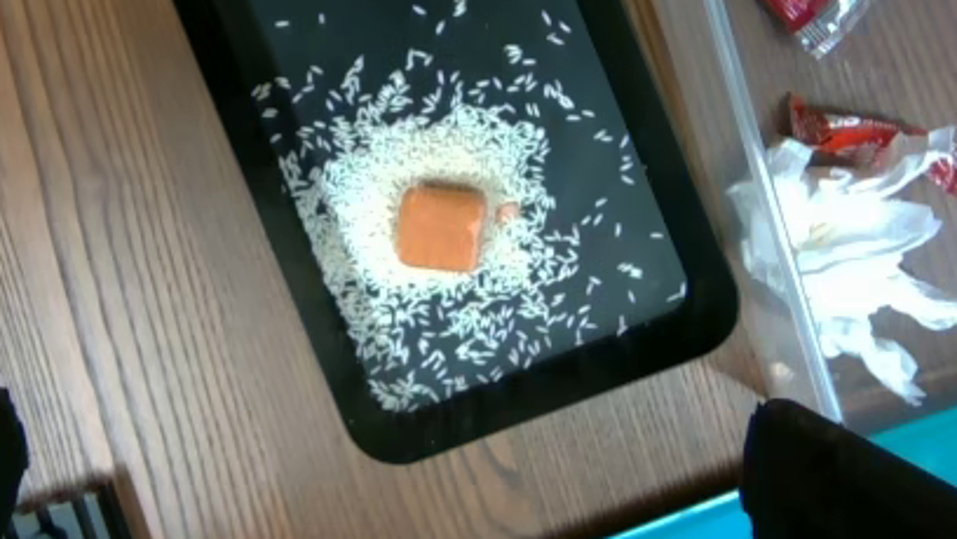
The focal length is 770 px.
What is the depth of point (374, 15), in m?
0.379
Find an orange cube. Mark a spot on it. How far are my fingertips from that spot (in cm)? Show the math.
Where the fingertips would meet: at (376, 428), depth ~ 9.5 cm
Orange cube: at (442, 214), depth ~ 35.5 cm
Ahead = object depth - fingertip depth = 35.5 - 9.5 = 26.0 cm
Right of the fingertips ~ 2.8 cm
Down from the fingertips ~ -0.8 cm
Total distance = sqrt(ahead**2 + right**2 + down**2) = sqrt(26.0**2 + 2.8**2 + (-0.8)**2) = 26.2 cm
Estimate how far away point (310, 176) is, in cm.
38.4
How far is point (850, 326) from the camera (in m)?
0.328
